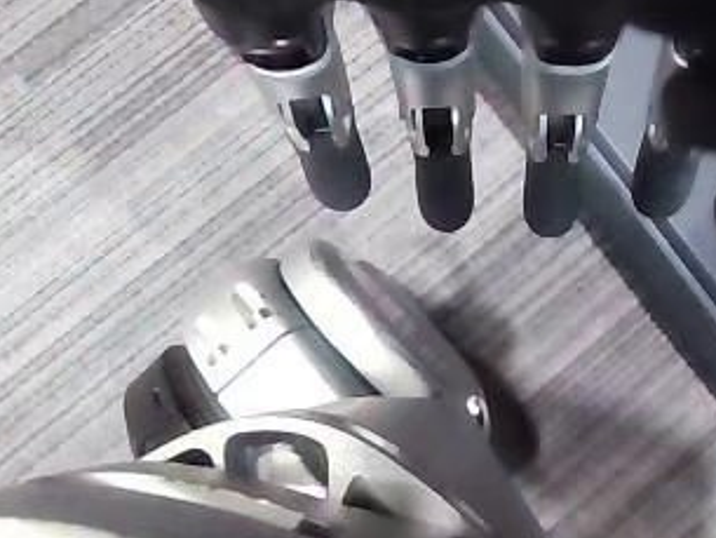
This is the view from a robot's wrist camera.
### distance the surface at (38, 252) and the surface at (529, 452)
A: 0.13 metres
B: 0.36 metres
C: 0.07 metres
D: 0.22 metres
B

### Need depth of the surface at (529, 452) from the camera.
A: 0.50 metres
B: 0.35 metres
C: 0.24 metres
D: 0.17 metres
A

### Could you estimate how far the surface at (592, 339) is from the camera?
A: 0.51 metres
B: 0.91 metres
A

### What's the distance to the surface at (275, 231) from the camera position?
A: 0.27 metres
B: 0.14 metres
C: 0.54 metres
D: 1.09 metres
C

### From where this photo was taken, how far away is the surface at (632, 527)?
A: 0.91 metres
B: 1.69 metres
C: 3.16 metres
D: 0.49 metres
D

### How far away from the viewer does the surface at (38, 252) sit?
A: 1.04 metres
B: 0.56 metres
B

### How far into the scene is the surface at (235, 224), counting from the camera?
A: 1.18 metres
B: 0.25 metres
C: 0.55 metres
C

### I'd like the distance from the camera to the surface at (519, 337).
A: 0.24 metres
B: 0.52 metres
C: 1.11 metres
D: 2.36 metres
B

